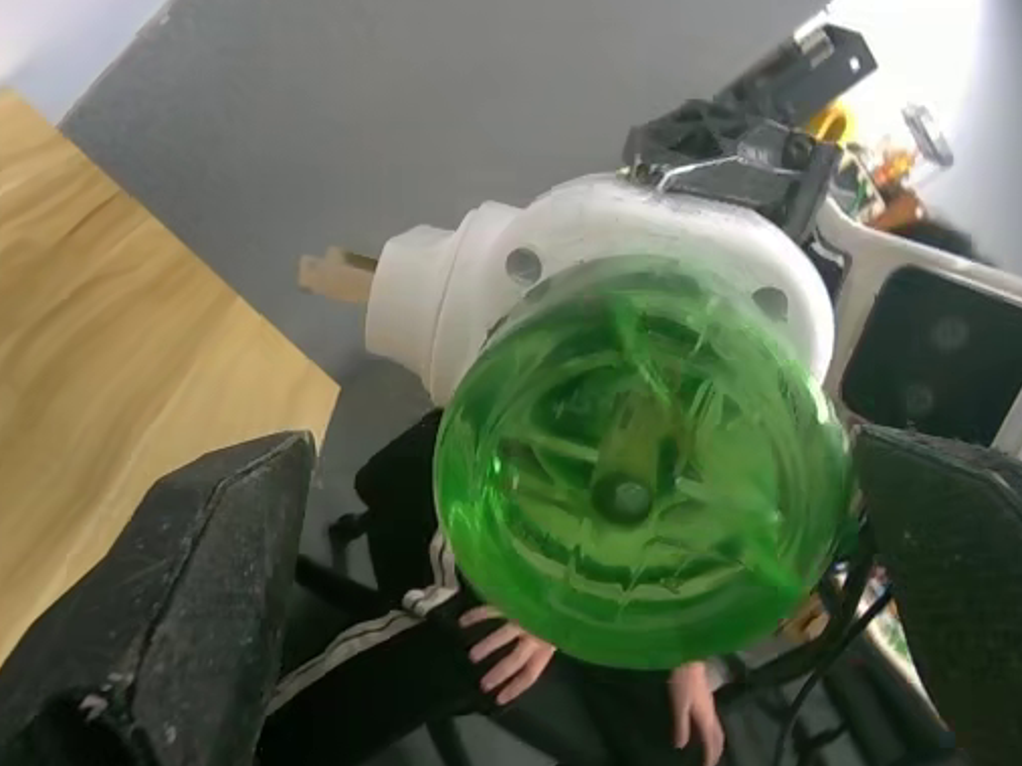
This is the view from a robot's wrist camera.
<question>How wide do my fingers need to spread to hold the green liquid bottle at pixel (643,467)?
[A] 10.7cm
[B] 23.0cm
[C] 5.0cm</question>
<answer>C</answer>
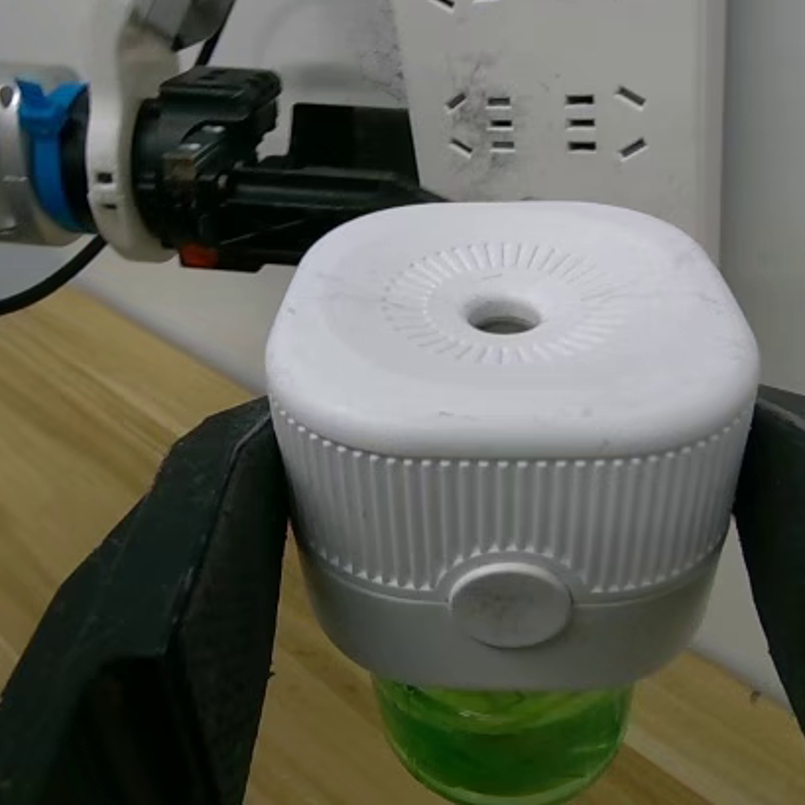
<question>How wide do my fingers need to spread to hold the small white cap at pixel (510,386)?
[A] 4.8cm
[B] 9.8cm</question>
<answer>A</answer>
